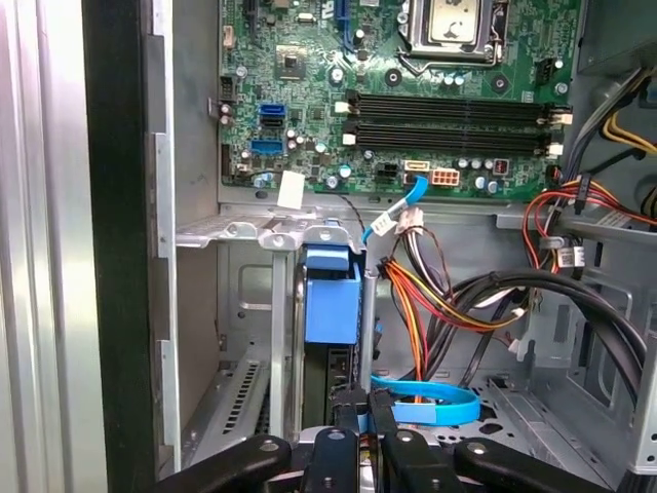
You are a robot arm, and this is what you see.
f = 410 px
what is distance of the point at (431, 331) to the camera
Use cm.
27.6 cm.

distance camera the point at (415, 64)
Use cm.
28.5 cm.

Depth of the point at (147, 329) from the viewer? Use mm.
149 mm.

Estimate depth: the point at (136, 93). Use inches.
5.4 in.

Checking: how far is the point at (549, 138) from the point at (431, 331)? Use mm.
155 mm.

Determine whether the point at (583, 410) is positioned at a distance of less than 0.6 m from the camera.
Yes.

